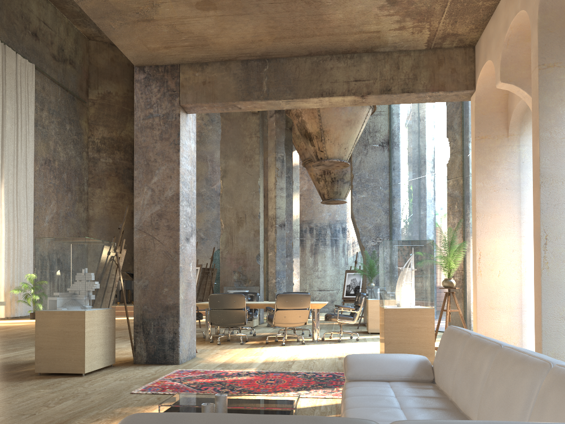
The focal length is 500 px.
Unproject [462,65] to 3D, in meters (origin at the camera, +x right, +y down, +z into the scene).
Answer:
(2.16, -1.74, 6.23)

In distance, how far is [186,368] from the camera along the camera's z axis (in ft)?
19.0

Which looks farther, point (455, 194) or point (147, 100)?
point (455, 194)

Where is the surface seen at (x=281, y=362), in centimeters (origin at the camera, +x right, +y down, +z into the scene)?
(-1, 195, 623)

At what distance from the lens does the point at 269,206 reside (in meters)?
12.6

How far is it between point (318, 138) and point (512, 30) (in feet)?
19.3

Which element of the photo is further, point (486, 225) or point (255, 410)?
point (486, 225)

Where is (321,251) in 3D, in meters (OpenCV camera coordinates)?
(1.55, 1.57, 19.48)

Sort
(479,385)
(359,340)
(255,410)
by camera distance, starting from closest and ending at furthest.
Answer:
(479,385), (255,410), (359,340)

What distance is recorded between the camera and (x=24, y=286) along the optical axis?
15.3 metres

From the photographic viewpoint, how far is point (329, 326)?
12160 mm

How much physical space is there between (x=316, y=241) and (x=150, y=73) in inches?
533

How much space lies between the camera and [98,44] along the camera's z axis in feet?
73.4

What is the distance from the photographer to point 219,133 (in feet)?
70.0

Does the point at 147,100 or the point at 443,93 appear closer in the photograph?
the point at 443,93

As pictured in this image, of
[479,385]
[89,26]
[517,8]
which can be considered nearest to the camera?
[479,385]

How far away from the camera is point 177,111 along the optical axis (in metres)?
6.59

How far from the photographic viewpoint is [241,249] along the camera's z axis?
43.6 ft

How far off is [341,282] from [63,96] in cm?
1299

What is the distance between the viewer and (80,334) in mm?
5347

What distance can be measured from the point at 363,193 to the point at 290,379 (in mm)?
8136

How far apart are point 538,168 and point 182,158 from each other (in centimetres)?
422

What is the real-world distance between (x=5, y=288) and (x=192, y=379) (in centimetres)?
1297
